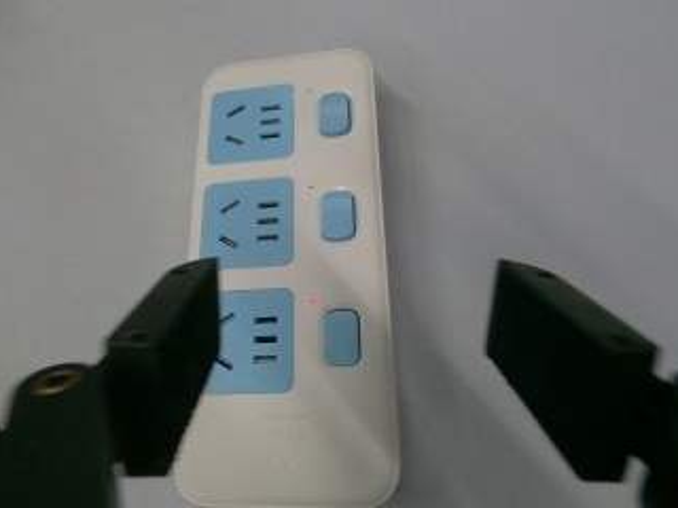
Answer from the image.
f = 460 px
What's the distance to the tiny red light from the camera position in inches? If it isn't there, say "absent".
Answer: 5.9 inches from the camera.
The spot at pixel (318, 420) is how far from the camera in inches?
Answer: Roughly 5.5 inches.
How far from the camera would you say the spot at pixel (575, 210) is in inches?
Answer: I'd say 7.1 inches.
